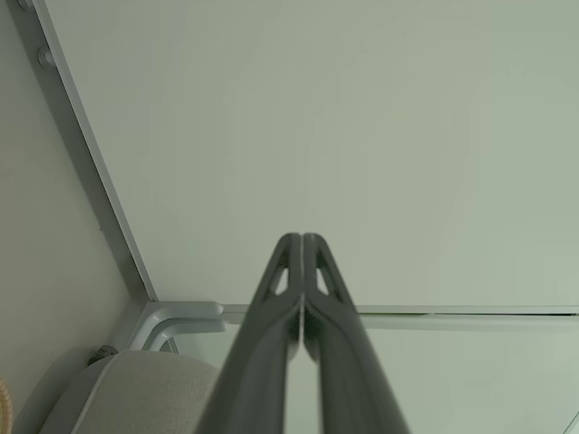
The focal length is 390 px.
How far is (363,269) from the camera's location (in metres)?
0.821

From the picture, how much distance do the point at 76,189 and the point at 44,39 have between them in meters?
0.272

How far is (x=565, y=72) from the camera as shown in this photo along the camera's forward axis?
0.552 m

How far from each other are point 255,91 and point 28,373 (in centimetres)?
59.9

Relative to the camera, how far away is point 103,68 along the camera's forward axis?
617 mm

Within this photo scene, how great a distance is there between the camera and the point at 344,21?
0.547 m

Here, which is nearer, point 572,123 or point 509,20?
point 509,20

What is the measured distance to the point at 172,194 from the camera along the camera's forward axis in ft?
2.453

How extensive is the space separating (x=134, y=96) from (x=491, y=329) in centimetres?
91.3

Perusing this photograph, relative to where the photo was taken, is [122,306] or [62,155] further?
[122,306]

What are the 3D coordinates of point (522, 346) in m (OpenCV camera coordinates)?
(0.578, 0.319, 0.928)

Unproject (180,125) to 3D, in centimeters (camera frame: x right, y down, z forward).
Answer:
(-18.4, -15.8, 66.2)

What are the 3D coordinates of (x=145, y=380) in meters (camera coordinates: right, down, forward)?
(-0.240, 0.275, 0.635)

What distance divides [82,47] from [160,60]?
0.414ft

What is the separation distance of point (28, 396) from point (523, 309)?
99.6cm

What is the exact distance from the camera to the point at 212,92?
0.625m

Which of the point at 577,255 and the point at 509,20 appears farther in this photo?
the point at 577,255

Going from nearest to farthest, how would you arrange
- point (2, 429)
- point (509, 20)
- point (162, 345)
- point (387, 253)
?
point (2, 429)
point (509, 20)
point (387, 253)
point (162, 345)

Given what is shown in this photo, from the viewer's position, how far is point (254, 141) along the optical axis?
26.39 inches

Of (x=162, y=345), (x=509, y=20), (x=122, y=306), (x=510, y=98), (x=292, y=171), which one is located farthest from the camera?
(x=162, y=345)

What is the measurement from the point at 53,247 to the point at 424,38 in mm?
706

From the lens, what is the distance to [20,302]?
0.612 meters

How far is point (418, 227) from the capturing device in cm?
74.6
